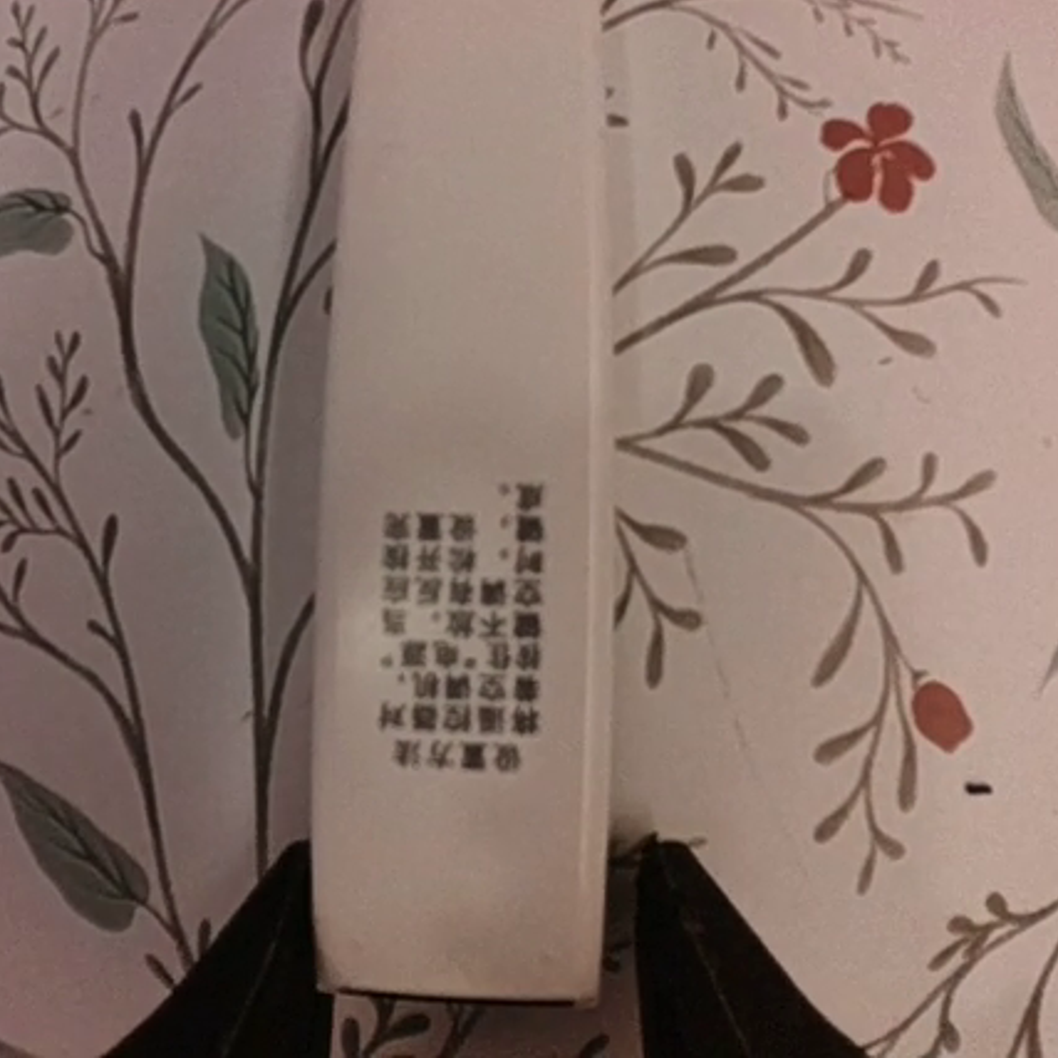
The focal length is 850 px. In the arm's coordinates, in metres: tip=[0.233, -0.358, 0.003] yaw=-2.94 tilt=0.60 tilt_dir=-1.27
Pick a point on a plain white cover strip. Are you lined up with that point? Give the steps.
Plain white cover strip: at (467, 499)
Going straight down, the gripper lands at: (486, 879)
Offset right in the image ≈ 0.000 m
Offset up in the image ≈ 0.045 m
Image right, in the arm's axes = (cos(yaw), sin(yaw)) = (cos(-2.94), sin(-2.94)) = (-0.980, -0.200)
Image up, in the arm's axes = (-sin(yaw), cos(yaw)) = (0.200, -0.980)
Move = offset right × image right + offset up × image up = 0.000 × (-0.980, -0.200) + 0.045 × (0.200, -0.980) = (0.009, -0.044) m
Goal = tip + move = (0.233, -0.358) + (0.009, -0.044) = (0.242, -0.402) m
Length of the move = √(0.009² + (-0.044)²) = 0.045 m
Lined up (within 0.02 m)? 0.045 ≥ 0.02, so no
